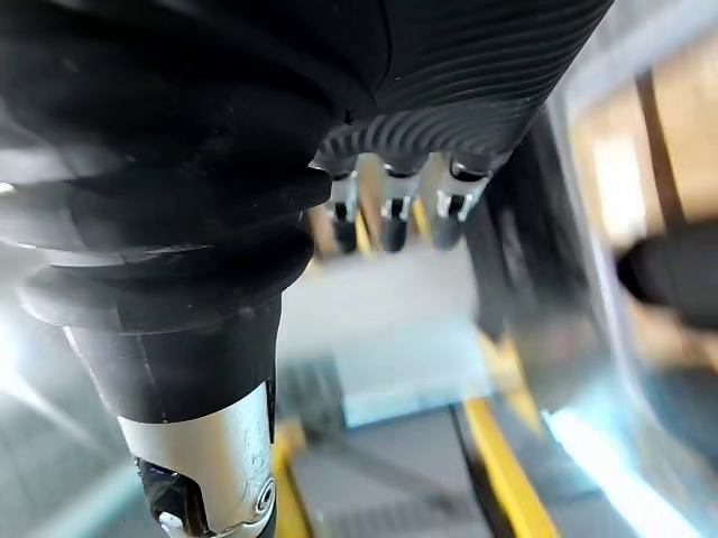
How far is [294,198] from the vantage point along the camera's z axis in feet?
0.217

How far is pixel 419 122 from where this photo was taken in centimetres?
8.2

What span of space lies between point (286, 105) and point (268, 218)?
0.019 metres

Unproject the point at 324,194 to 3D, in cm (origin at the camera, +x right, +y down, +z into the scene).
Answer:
(-0.6, -2.0, 7.6)

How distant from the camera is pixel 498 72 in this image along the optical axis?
65 millimetres

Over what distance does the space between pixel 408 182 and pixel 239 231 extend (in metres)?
0.099

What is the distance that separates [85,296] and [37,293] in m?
0.014

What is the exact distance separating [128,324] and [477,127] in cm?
8.8

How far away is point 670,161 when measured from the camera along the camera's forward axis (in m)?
0.361

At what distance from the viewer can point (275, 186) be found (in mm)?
62

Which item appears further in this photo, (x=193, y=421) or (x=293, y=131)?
(x=193, y=421)

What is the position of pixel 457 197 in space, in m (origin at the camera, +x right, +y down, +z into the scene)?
(0.044, -0.037, 0.144)

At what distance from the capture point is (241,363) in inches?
3.23

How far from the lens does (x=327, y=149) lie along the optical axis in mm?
92

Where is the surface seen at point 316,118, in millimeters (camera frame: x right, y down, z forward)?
(-6, -30, 60)

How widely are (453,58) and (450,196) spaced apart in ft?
0.271

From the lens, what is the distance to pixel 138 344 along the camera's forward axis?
7.1 cm

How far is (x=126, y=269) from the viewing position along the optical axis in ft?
0.201

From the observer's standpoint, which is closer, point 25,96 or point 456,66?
point 25,96

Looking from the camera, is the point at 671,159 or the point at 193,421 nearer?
the point at 193,421

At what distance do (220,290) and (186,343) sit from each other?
0.018 metres

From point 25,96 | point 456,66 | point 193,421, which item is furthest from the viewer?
point 193,421

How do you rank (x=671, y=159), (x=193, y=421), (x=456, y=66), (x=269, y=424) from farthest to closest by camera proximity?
(x=671, y=159), (x=269, y=424), (x=193, y=421), (x=456, y=66)
